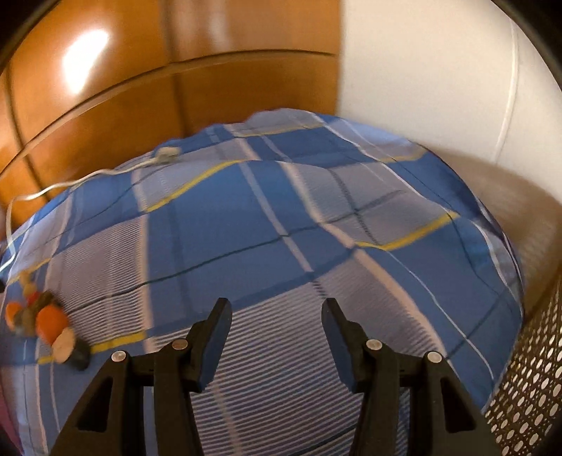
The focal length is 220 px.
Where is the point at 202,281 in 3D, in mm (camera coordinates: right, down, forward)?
(-57, 28, 159)

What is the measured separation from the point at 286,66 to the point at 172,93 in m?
0.24

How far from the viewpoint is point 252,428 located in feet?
0.29

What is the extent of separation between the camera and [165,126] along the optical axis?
343 mm

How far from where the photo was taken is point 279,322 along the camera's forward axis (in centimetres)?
13.6

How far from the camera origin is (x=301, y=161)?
27.7cm

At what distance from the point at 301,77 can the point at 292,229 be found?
0.42m

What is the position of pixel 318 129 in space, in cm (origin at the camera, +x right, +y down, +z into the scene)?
(7.8, -21.4, 35.4)

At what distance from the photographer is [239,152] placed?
30.3cm

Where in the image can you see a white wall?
[439,70]

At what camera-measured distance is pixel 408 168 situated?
0.903 feet

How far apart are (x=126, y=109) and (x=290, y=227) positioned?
0.39m

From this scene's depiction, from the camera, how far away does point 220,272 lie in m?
0.16

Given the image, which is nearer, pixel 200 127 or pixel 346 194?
pixel 346 194

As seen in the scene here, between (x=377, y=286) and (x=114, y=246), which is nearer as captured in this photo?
(x=377, y=286)

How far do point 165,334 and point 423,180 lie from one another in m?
0.36

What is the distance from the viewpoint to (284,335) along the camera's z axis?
13.0 cm

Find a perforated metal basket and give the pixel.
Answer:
(527, 386)

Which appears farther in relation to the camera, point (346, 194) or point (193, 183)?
point (193, 183)
